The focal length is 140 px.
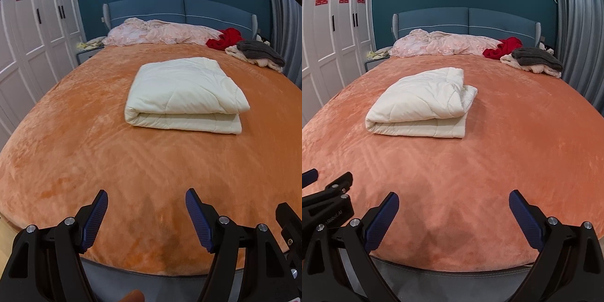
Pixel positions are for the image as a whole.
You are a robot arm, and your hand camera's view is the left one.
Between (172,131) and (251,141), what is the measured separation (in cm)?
18.8

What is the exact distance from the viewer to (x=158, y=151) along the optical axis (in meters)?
0.27

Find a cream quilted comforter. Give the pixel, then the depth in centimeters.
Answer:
[184,95], 24.8 centimeters

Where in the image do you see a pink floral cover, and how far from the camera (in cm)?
(158, 32), 100.2 cm

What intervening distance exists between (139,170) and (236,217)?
0.18 meters

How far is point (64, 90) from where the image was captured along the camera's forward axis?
0.51 meters

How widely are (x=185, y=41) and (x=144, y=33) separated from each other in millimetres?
391

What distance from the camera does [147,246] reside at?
172 millimetres

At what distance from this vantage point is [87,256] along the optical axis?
0.549ft

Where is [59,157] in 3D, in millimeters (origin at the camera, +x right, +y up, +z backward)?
(-205, -12, -277)

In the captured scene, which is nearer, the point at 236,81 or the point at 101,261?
the point at 101,261

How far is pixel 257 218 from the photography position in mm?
173

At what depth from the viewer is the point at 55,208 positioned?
19.9 cm

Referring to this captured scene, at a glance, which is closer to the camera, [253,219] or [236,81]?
[253,219]

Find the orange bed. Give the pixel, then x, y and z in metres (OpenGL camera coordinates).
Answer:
[77, 151], at (-0.161, 0.000, -0.286)

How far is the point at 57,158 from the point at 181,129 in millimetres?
281

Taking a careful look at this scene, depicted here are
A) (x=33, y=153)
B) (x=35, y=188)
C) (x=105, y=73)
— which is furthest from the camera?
(x=105, y=73)

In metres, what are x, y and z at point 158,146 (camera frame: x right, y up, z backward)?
(0.015, 0.009, -0.282)

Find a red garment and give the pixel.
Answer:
(225, 39)

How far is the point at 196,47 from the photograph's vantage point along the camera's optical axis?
935mm

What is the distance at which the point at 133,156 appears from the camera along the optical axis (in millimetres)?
270
